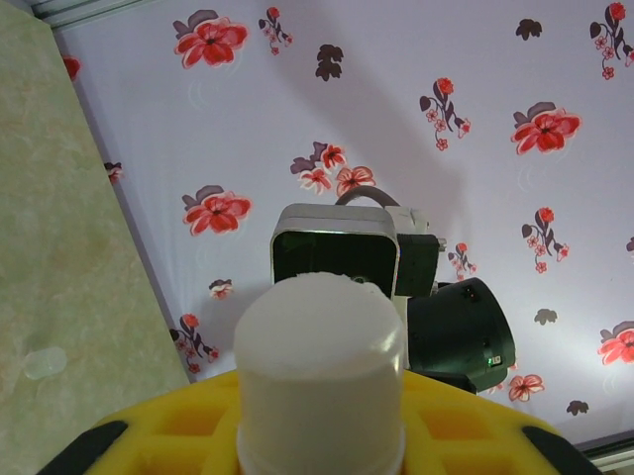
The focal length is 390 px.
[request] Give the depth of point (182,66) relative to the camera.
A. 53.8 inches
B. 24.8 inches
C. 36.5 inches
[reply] B
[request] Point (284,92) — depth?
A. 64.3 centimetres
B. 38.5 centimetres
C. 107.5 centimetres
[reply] A
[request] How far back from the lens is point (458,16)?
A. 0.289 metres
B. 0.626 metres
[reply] B
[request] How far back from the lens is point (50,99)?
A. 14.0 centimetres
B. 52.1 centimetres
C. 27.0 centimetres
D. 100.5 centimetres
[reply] B
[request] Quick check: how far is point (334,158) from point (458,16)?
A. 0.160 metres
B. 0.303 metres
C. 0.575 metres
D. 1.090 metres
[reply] B
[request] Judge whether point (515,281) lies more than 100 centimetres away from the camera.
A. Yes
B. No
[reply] B
